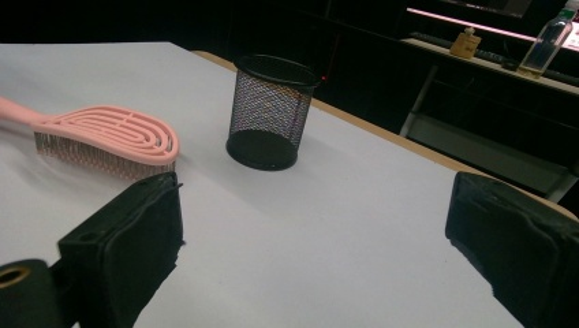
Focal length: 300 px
<question>Of the point at <242, 130> and the point at <305, 291>, which has the smaller depth?</question>
<answer>The point at <305, 291></answer>
<question>Say whether the point at <391, 174> sits closer to the lens than the point at <83, 137> does. (Y/N)</question>
<answer>N</answer>
<question>I want to know how far the point at <546, 219> is from the point at <305, 291>. No need to be exact.</question>
<answer>About 17 cm</answer>
<question>What's the z-distance of the point at <333, 119> from the camera? No need to be exact.</question>
<answer>About 49 cm</answer>
<question>Along the optical axis, what's the offset from the point at <546, 219> to the point at <449, 272>? No need to be exact.</question>
<answer>About 19 cm</answer>
<question>What is the true 3D distance from the point at <333, 119> to the point at <242, 130>? No need to be exact.</question>
<answer>About 22 cm</answer>
<question>What's the as-the-crow-flies distance from the point at <83, 137> to the point at <391, 174>? No need to be exact.</question>
<answer>About 32 cm</answer>
